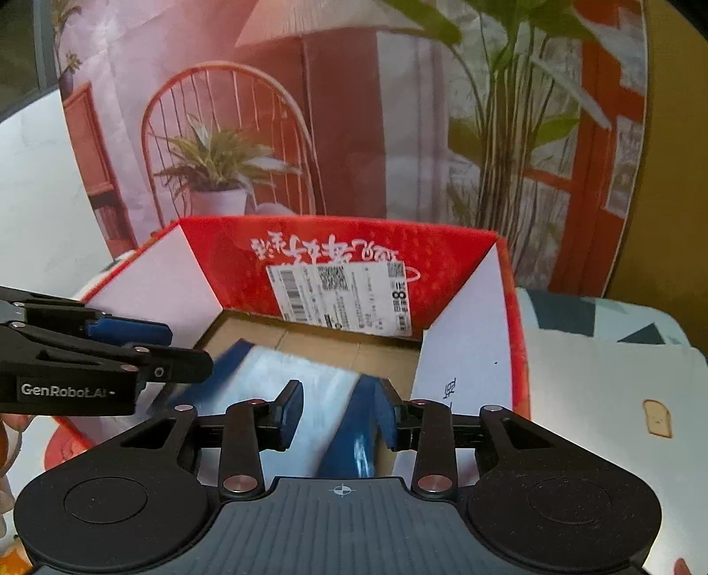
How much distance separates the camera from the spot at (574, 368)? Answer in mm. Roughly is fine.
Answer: 269 mm
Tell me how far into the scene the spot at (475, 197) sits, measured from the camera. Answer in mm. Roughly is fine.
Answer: 441 mm
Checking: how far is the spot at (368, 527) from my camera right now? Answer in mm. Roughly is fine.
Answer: 46 mm
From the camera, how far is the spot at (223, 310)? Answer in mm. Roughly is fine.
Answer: 369 mm
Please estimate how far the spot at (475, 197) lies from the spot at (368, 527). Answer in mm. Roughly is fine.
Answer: 485 mm
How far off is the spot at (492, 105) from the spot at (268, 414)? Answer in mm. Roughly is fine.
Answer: 450 mm
